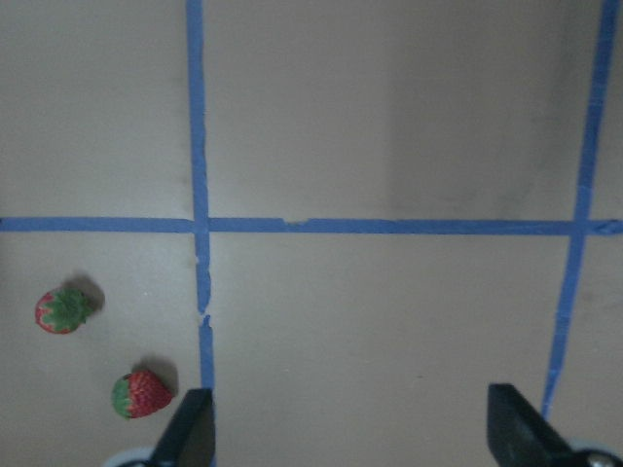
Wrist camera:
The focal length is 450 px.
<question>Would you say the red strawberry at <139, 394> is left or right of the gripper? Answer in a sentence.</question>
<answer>Aligning the TCP with the red strawberry at <139, 394> requires a shift to the left.</answer>
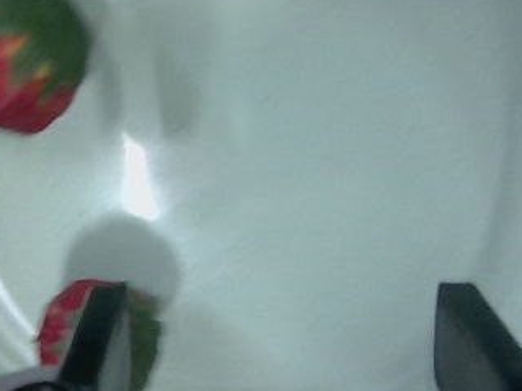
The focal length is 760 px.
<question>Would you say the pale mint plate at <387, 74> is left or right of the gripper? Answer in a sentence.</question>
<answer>Aligning the TCP with the pale mint plate requires a shift to the right.</answer>
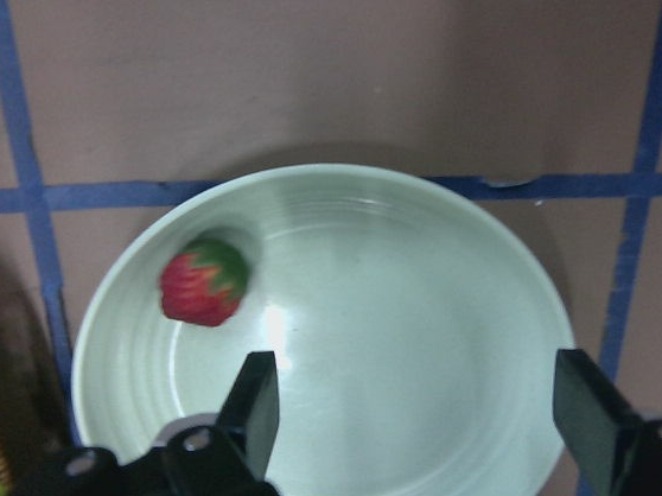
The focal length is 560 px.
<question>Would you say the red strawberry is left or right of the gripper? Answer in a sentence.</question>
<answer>Aligning the TCP with the red strawberry requires a shift to the left.</answer>
